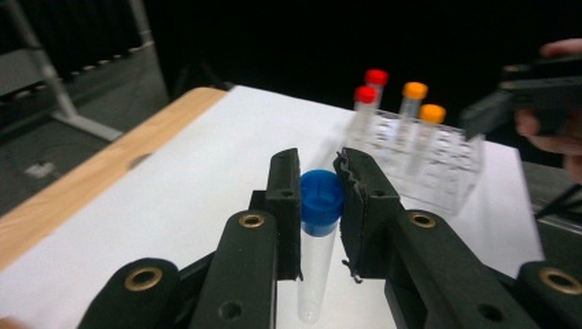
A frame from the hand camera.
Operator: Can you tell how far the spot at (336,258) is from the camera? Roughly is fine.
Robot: approximately 0.31 meters
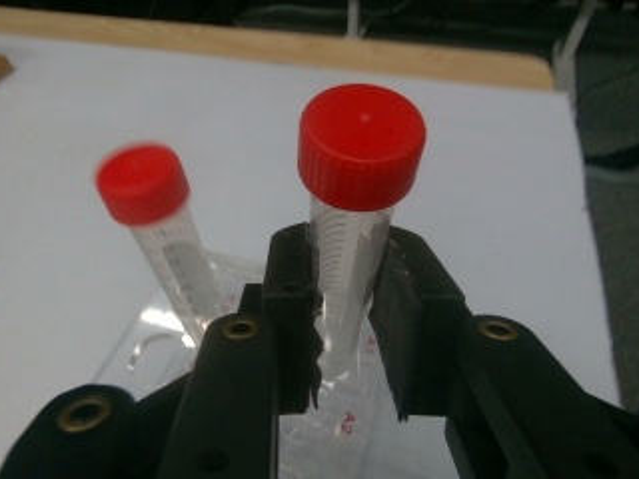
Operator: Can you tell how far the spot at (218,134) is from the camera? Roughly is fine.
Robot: approximately 0.32 meters
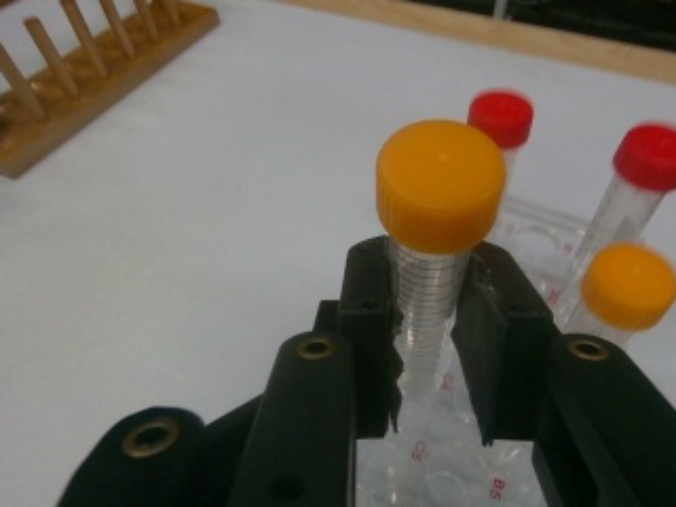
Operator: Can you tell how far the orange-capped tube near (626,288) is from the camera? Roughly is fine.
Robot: approximately 0.11 meters
